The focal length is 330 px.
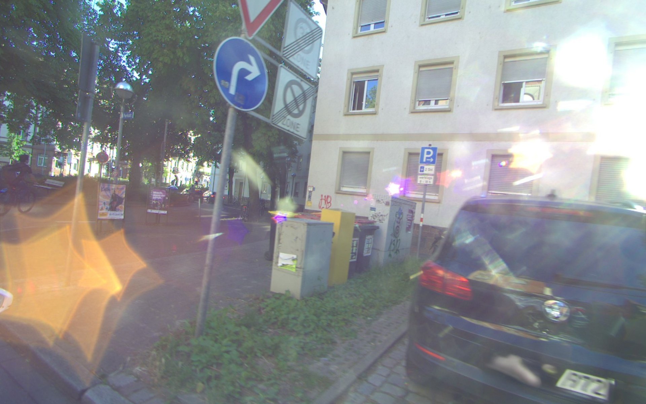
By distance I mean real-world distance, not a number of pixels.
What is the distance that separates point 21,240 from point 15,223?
2927 millimetres

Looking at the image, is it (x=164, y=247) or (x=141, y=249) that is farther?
(x=164, y=247)

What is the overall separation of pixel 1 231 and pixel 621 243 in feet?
34.2

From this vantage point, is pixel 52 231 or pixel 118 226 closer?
pixel 52 231

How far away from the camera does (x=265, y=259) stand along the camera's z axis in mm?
7367

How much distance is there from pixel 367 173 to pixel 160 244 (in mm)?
7849

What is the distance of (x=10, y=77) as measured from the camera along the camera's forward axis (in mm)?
15369

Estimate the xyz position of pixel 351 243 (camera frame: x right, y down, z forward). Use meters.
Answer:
(0.45, 0.54, 5.65)

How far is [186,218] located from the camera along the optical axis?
1604 cm

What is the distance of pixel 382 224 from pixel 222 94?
5352mm

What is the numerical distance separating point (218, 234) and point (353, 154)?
237 inches

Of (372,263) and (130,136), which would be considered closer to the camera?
(372,263)

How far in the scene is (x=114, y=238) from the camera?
26.2 feet

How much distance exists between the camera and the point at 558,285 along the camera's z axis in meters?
1.83

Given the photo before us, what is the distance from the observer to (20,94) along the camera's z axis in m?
16.8

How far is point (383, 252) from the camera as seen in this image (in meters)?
7.45

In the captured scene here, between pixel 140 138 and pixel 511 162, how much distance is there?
68.3 ft

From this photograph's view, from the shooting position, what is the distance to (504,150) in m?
10.3

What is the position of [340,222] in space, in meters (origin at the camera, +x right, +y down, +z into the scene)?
(0.25, 0.18, 5.32)

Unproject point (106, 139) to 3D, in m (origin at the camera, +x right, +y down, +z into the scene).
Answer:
(-13.57, -4.28, 20.71)

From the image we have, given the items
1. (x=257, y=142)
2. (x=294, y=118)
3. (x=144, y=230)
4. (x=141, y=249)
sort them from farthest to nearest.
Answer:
(x=257, y=142)
(x=144, y=230)
(x=141, y=249)
(x=294, y=118)

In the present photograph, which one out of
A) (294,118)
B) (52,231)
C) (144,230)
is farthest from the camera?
(144,230)

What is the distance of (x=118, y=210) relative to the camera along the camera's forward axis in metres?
8.49
